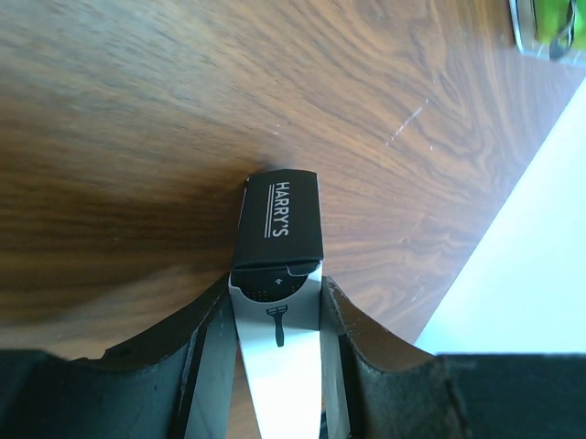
Query: the spot at pixel 411,180 vs the spot at pixel 562,294, which is further away
Result: The spot at pixel 562,294.
Query: the spot at pixel 102,314 vs the spot at pixel 22,248, which is further away
Result: The spot at pixel 102,314.
Query: the spot at pixel 404,283 vs the spot at pixel 24,180, which is further away
Result: The spot at pixel 404,283.
Query: please estimate depth for the spot at pixel 364,186
Result: 23.4 centimetres.
Query: Using depth, how far is the spot at pixel 102,314 from the spot at pixel 562,294?
Result: 75.6 centimetres.
Query: I want to know how far the spot at pixel 364,186 is from the spot at pixel 22,248.
Result: 18.3 centimetres.
